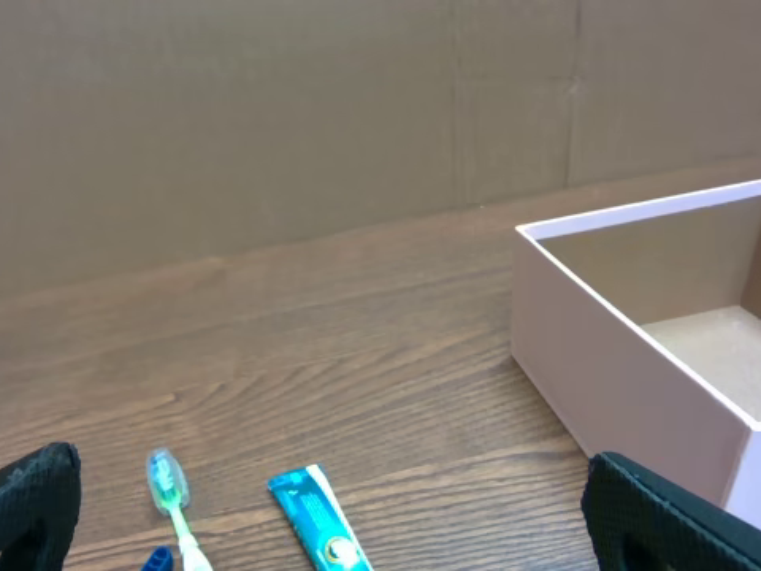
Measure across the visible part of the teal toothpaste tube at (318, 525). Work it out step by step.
Real size ≈ 2.5 cm
Edges: (300, 535), (343, 513)
Size in the image = √((343 - 300)² + (535 - 513)²) = 48 px
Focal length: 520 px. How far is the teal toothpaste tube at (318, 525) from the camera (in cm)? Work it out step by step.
Distance = focal length · real size / size in the image = 520 · 2.5 / 48 = 27.1 cm
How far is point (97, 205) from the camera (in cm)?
56.0
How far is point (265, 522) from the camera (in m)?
0.286
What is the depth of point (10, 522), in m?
0.075
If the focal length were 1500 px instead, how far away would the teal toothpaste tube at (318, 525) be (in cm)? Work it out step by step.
Distance = focal length · real size / size in the image = 1500 · 2.5 / 48 = 78.1 cm
